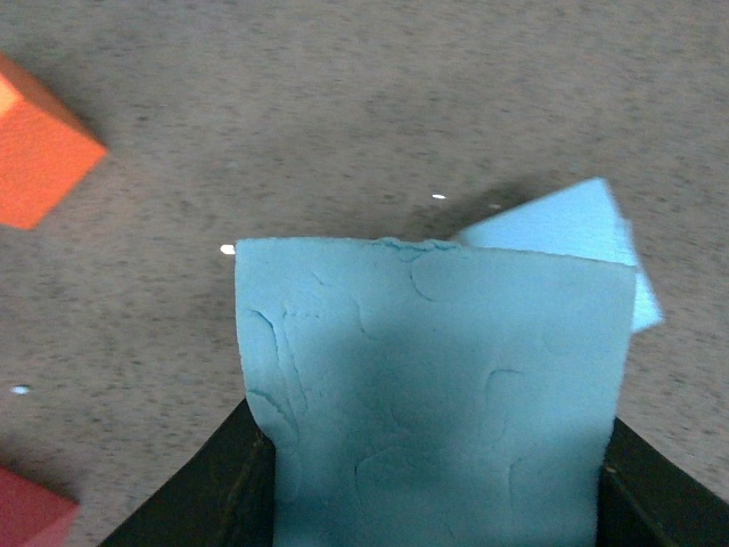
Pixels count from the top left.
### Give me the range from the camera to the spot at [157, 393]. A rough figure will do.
0.22 metres

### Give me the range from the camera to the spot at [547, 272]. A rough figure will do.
0.07 metres

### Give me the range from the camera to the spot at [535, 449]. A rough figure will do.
0.07 metres

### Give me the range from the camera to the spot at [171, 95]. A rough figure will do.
0.25 metres

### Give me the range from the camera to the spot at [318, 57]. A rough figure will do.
0.25 metres

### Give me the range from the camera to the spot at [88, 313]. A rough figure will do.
0.23 metres

